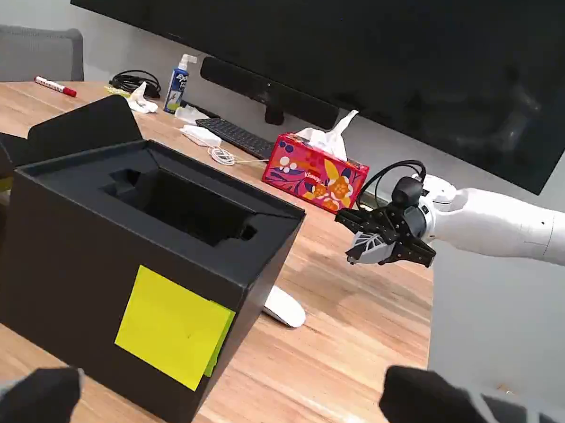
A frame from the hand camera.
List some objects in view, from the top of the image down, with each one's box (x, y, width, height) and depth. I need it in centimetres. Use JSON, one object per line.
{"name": "blue spray bottle", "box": [164, 54, 34, 59], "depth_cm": 142.5}
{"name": "black soundbar", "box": [200, 56, 141, 73], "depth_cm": 142.5}
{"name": "black keyboard", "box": [196, 118, 78, 42], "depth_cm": 139.9}
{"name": "red tissue box", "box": [262, 133, 107, 80], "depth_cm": 108.8}
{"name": "white computer mouse", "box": [263, 286, 43, 42], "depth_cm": 60.1}

